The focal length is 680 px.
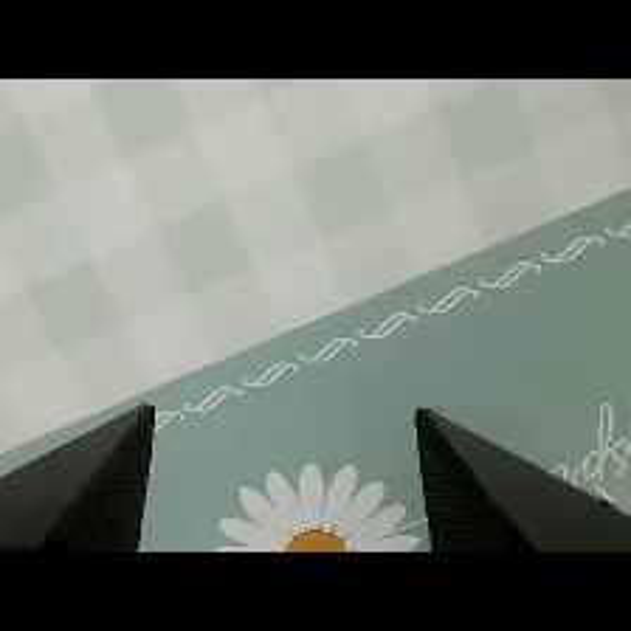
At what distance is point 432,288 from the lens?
0.361m

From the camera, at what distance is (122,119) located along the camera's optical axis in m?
0.346

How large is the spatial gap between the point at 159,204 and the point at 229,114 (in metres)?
0.059

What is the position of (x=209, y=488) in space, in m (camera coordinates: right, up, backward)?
(-0.048, -0.092, -0.385)

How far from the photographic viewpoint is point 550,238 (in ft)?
1.166

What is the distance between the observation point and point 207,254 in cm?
35.9

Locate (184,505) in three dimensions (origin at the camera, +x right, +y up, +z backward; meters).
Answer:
(-0.063, -0.103, -0.387)

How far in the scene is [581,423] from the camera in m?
0.375

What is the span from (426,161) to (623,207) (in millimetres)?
106

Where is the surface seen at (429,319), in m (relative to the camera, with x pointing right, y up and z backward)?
(0.073, 0.004, -0.365)

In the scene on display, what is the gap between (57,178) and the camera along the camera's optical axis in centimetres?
35.2

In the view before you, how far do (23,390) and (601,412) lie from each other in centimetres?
32.0

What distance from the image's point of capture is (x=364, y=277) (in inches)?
14.19

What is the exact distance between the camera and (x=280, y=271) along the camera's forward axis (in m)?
0.360

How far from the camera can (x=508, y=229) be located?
35.5 cm

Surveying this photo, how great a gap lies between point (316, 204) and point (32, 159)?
0.489 ft

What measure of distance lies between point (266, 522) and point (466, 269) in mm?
181

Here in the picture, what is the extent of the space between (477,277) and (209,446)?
17.3cm
